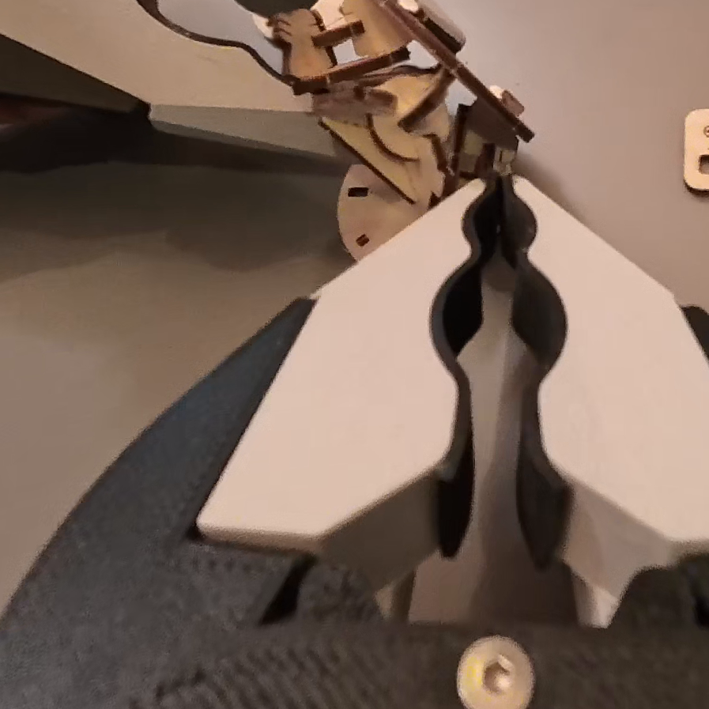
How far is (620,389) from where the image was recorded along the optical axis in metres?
0.077

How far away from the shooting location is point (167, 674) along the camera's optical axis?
62mm

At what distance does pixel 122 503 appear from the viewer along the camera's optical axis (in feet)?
0.257

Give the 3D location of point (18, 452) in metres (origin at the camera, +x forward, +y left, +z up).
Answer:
(0.224, 0.093, -0.024)

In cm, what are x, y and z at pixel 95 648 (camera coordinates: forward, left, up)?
(6.7, 2.0, -2.4)

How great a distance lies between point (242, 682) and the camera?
58mm

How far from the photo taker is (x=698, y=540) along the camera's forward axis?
0.203ft

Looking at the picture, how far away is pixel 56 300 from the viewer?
0.770ft

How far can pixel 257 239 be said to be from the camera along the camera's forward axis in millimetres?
206

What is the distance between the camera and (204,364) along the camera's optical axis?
0.664 feet

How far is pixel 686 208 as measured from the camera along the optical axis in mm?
147
